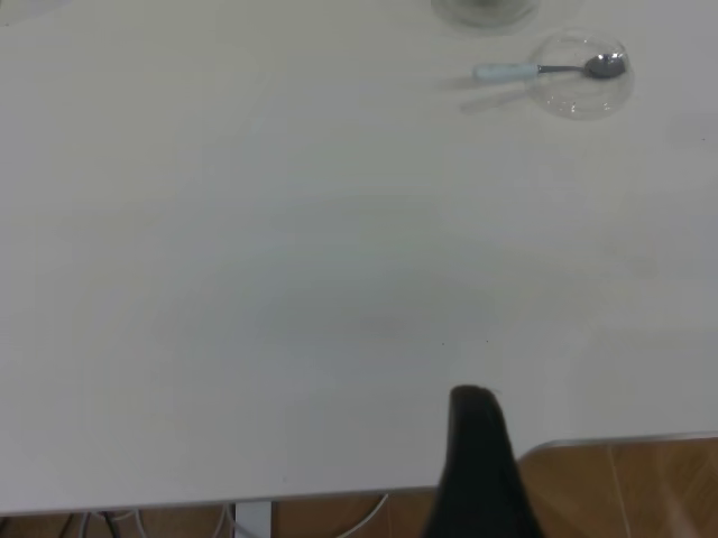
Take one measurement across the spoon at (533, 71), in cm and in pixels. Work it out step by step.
Actual size ~ 12.7 cm
Edge pixels: (474, 77), (625, 64)
Size in the image = sqrt((625 - 474)**2 + (77 - 64)**2) = 152 px
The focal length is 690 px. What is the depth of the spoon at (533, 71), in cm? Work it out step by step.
Depth = focal length * actual size / size in the image = 690 * 12.7 / 152 = 57.7 cm
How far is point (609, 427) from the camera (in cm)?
46.0
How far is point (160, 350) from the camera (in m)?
0.493
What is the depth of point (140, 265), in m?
0.522
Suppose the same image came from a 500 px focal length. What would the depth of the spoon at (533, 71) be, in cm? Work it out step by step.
Depth = focal length * actual size / size in the image = 500 * 12.7 / 152 = 41.8 cm
